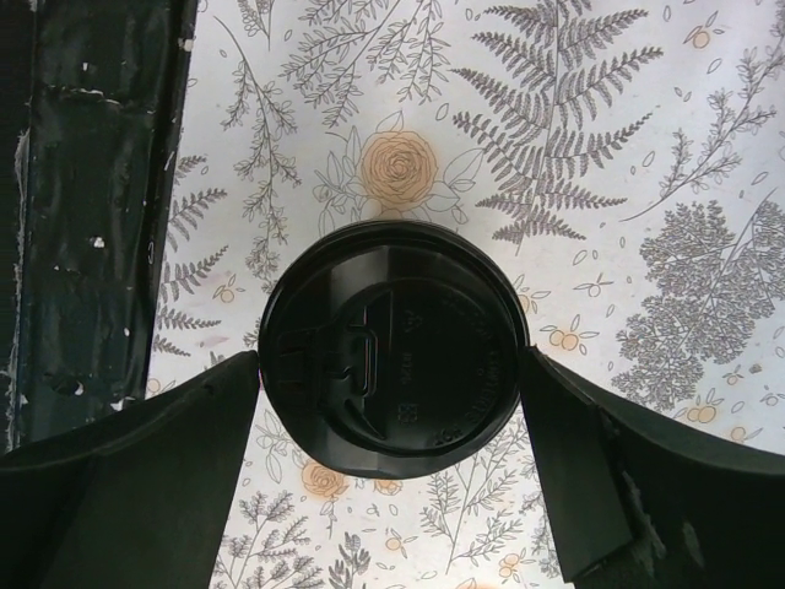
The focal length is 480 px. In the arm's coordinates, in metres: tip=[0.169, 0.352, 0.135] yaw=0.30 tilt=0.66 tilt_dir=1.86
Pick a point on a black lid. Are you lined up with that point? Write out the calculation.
Black lid: at (394, 334)
Spot straight below the gripper: (388, 361)
Error right in the image ≈ 0.002 m
Error up in the image ≈ 0.009 m
Image right, in the arm's axes = (cos(yaw), sin(yaw)) = (cos(0.30), sin(0.30)) = (0.955, 0.296)
Image up, in the arm's axes = (-sin(yaw), cos(yaw)) = (-0.296, 0.955)
Move = error right × image right + error up × image up = 0.002 × (0.955, 0.296) + 0.009 × (-0.296, 0.955) = (-0.001, 0.009) m
Target = tip + move = (0.169, 0.352) + (-0.001, 0.009) = (0.168, 0.361) m
Length of the move = √((-0.001)² + 0.009²) = 0.009 m
Lined up (within 0.02 m)? 0.009 < 0.02, so yes
